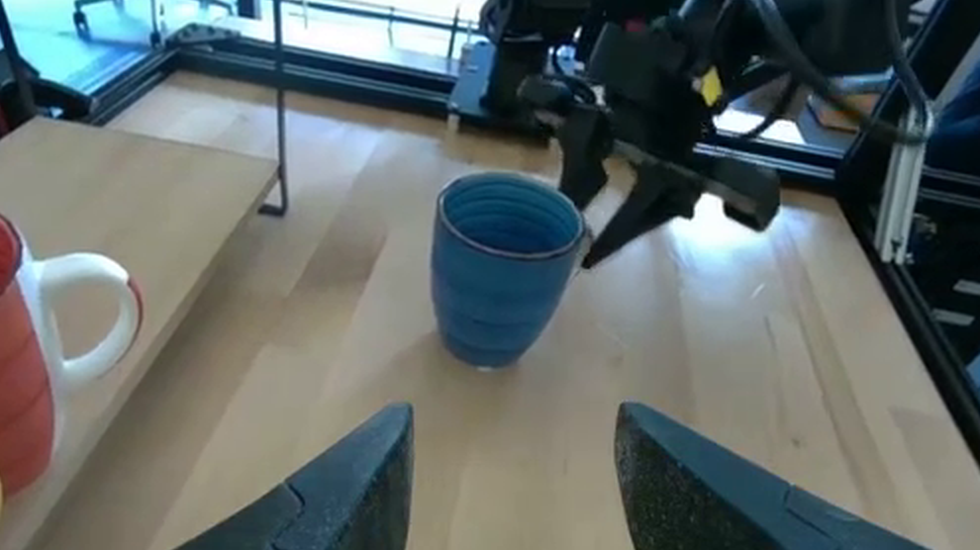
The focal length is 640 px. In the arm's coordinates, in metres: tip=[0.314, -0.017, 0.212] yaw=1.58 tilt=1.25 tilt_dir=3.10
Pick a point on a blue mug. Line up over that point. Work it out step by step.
Blue mug: at (511, 230)
Spot straight below the gripper: below the image
Gap right in the image ≈ 0.048 m
Gap up in the image ≈ 0.293 m
Image right, in the arm's axes = (cos(yaw), sin(yaw)) = (cos(1.58), sin(1.58)) = (-0.009, 1.000)
Image up, in the arm's axes = (-sin(yaw), cos(yaw)) = (-1.000, -0.009)
Move = gap right · image right + gap up · image up = 0.048 · (-0.009, 1.000) + 0.293 · (-1.000, -0.009) = (-0.293, 0.045) m
Goal = tip + move = (0.314, -0.017) + (-0.293, 0.045) = (0.021, 0.028) m
Length of the move = √((-0.293)² + 0.045²) = 0.296 m
Lined up to begin with (within 0.02 m)? 0.296 ≥ 0.02, so no
